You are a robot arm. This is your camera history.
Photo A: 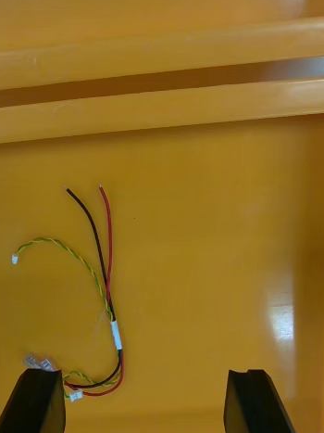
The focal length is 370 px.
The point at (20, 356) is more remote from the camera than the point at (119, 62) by 126 mm.
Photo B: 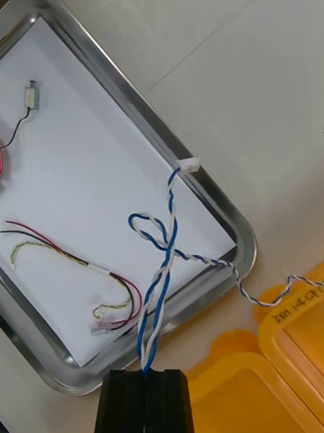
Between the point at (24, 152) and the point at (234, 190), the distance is 217 mm.
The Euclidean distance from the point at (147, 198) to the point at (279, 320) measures 162 mm.
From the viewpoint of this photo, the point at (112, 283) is 378 mm away.
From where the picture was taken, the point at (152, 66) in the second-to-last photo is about 149 mm away.
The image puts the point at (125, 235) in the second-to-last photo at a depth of 243 mm.
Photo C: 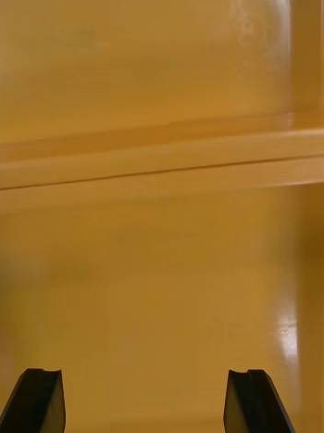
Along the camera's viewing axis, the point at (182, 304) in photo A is 264 mm out.
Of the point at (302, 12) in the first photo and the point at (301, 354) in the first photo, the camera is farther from the point at (301, 354) in the first photo.
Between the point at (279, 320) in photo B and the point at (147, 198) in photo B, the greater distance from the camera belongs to the point at (147, 198) in photo B.
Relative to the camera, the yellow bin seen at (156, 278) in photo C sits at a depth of 300 mm.
